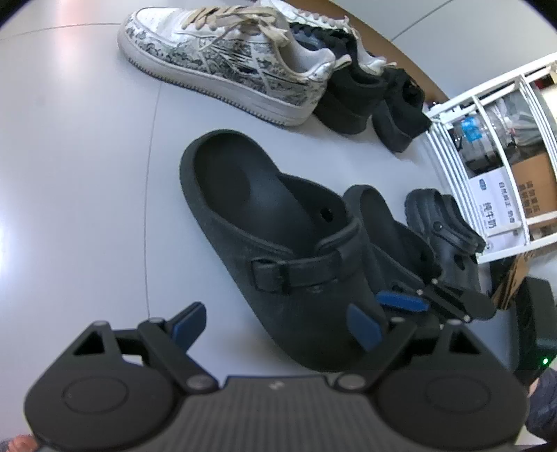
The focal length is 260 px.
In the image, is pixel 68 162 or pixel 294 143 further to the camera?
pixel 294 143

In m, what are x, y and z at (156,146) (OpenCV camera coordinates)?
(-0.121, -0.100, 0.228)

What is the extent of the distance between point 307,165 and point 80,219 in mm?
274

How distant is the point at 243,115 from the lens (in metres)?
0.290

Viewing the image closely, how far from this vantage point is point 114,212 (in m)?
0.198

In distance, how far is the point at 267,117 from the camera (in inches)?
11.71

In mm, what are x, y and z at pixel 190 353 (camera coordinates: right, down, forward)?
(-77, 100, 209)

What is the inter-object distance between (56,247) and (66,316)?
0.200 ft

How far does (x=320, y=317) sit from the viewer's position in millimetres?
195

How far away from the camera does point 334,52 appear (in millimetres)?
269

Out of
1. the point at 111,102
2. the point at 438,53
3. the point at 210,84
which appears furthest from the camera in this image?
the point at 438,53

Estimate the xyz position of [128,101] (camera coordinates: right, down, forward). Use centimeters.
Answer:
(-16.2, -16.0, 21.8)

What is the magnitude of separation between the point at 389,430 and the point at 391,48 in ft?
2.630

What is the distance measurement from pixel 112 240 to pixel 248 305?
14.3 centimetres

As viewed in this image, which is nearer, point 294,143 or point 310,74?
point 310,74

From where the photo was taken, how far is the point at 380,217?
0.331 meters

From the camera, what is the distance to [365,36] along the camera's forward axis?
1.549ft

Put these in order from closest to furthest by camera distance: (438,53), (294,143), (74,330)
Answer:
(74,330) → (294,143) → (438,53)

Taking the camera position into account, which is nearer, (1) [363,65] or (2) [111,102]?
(2) [111,102]

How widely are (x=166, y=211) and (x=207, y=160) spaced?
0.062 m

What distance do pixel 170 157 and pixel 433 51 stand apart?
30.50 inches

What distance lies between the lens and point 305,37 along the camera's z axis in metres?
0.275

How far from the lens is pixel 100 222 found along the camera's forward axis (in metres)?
0.190
